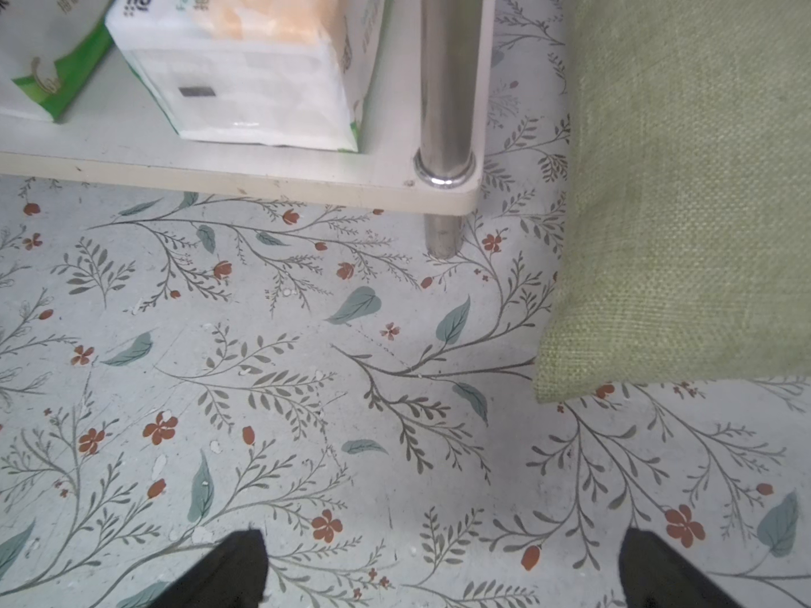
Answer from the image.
- the pillow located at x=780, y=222 relative offset (hand frame): Right by 11.6 centimeters / up by 6.1 centimeters / forward by 7.4 centimeters
- fingertips → the chrome leg located at x=444, y=163: 15.5 centimeters
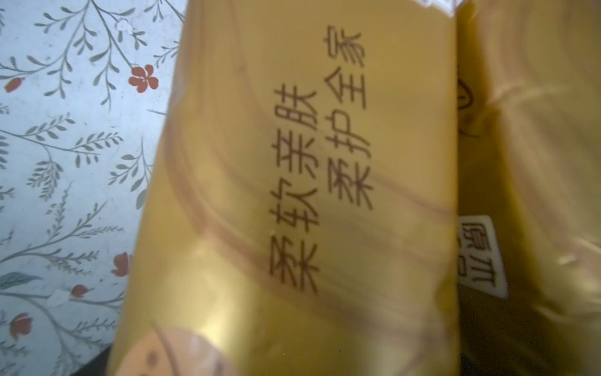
- the shelved gold pack located at x=529, y=51 relative offset (hand frame): Right by 6.3 centimeters / up by 9.2 centimeters / forward by 0.1 centimeters
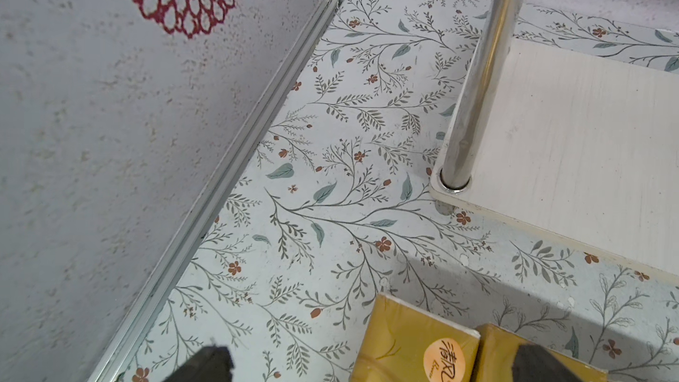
- the chrome leg relative offset (hand frame): Right by 5.8 centimeters / up by 1.3 centimeters / forward by 15.0 centimeters
